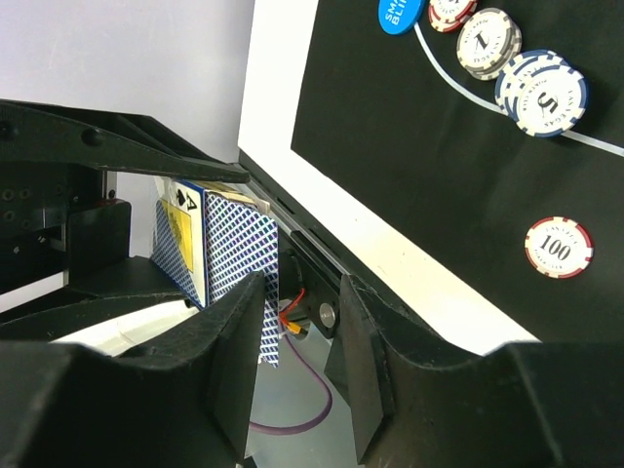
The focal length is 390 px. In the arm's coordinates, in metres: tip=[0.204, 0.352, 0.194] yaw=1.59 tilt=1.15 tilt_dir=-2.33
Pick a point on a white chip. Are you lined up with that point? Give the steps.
White chip: pixel (558, 244)
Where the gripper would land if lowered vertically: (547, 236)
Error right in the picture ≈ 0.006 m
Error up in the picture ≈ -0.004 m
Picture right, in the arm's axes = (cos(yaw), sin(yaw)) = (cos(1.59), sin(1.59)) = (-0.019, 1.000)
Picture up, in the arm's axes = (-sin(yaw), cos(yaw)) = (-1.000, -0.019)
Move = error right · picture right + error up · picture up = 0.006 · (-0.019, 1.000) + (-0.004) · (-1.000, -0.019) = (0.004, 0.006) m
New position = tip + move = (0.204, 0.352) + (0.004, 0.006) = (0.208, 0.358) m
Length of the move = √(0.004² + 0.006²) = 0.007 m
Lined up (within 0.02 m)? 0.007 < 0.02, so yes
